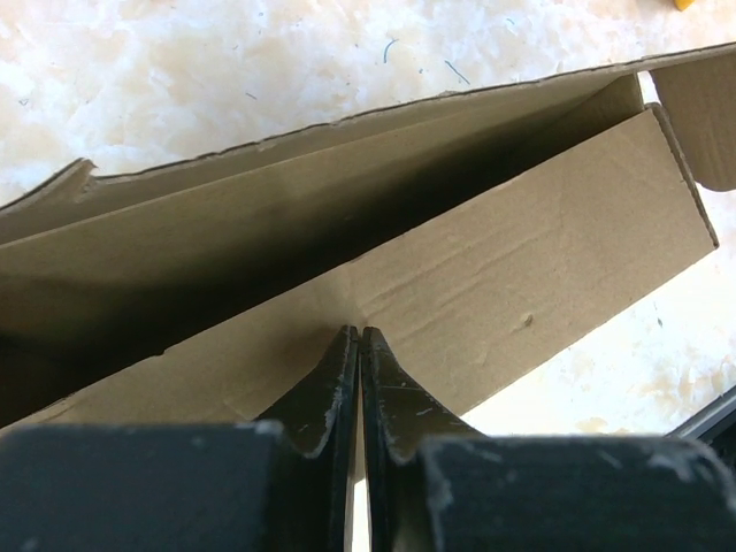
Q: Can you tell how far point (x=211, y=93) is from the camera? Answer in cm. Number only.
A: 31
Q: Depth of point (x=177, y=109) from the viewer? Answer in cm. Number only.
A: 30
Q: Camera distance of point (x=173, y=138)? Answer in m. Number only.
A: 0.30
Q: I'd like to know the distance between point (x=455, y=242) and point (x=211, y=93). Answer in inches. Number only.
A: 9
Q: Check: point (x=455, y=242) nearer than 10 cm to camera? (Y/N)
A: N
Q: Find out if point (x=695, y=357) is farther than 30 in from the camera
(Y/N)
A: N
